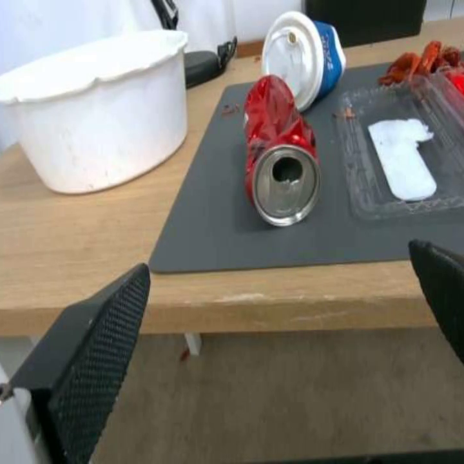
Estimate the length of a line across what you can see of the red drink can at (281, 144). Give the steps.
Real size: about 12.6 cm
Edge pixels: (281, 80), (282, 225)
Size in pixels = sqrt((282 - 281)^2 + (225 - 80)^2) = 145 px
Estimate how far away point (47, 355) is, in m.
0.078
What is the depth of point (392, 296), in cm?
20.1
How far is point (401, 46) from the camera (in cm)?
58.4
